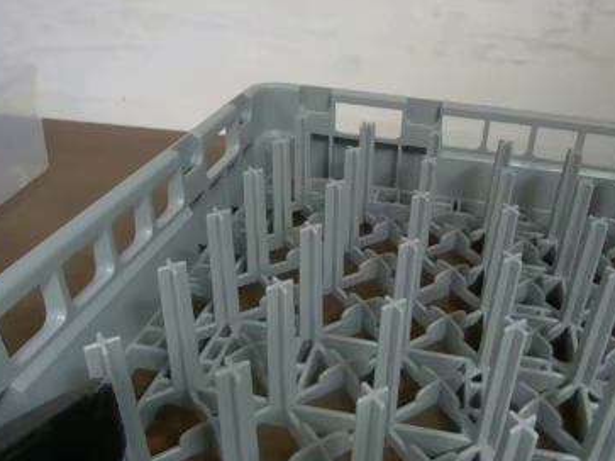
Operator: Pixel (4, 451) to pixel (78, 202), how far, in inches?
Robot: 19.1 in.
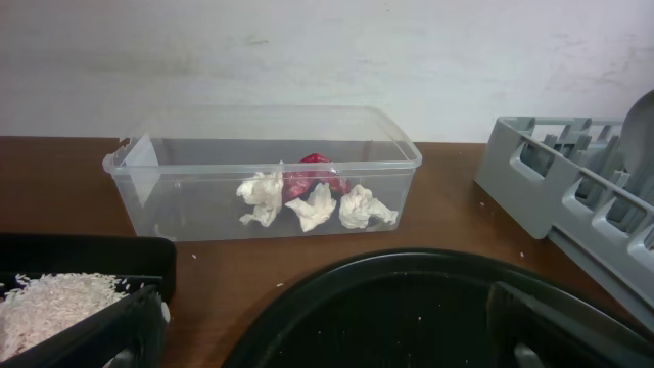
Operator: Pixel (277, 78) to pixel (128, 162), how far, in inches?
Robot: 12.1 in.
